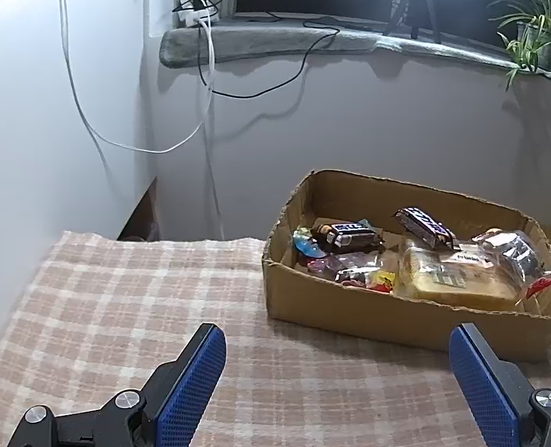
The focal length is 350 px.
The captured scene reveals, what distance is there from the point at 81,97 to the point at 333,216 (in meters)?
0.404

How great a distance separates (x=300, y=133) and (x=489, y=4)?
3.925ft

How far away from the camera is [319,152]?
2.455 feet

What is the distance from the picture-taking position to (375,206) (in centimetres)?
38.4

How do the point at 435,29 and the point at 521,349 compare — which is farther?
the point at 435,29

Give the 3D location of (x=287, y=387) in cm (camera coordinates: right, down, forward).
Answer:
(0.5, 12.2, 24.2)

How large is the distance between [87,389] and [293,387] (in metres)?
0.168

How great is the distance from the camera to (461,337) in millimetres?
94

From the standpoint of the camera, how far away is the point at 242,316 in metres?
0.298

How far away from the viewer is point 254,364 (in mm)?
259

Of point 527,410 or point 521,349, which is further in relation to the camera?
point 521,349

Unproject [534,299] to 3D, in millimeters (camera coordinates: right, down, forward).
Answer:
(250, 74, 270)

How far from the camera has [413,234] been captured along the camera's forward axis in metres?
0.321

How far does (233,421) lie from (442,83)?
28.13 inches

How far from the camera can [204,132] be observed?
736 millimetres

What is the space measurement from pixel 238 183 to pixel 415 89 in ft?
1.439

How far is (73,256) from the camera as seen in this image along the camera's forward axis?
356mm

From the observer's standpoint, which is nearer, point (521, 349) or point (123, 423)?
point (123, 423)

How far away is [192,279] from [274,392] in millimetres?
145

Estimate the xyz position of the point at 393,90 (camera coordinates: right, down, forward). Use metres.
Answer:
(0.233, -0.278, 0.659)

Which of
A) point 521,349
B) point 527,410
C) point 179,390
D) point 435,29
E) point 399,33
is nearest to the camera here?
point 527,410

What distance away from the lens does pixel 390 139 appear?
0.719 m

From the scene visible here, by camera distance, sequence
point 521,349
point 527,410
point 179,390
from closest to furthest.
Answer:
1. point 527,410
2. point 179,390
3. point 521,349
